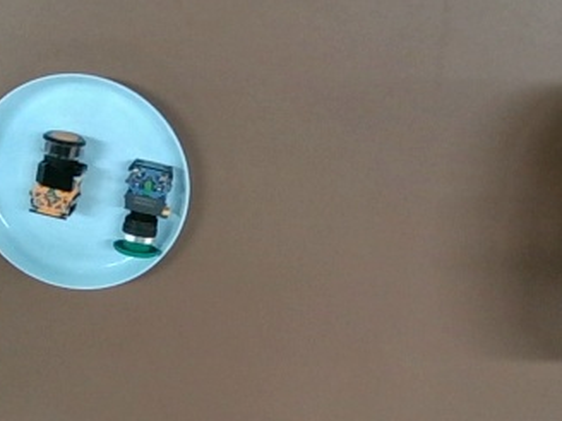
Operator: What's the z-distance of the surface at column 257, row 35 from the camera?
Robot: approximately 54.0 cm
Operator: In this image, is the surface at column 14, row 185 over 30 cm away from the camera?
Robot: yes
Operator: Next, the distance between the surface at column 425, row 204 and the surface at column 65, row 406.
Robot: approximately 38.2 cm
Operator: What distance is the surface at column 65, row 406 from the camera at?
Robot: approximately 61.9 cm
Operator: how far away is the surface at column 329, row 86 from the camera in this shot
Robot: approximately 55.3 cm
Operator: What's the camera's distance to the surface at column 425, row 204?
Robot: approximately 58.3 cm
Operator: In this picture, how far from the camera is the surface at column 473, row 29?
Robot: approximately 54.7 cm
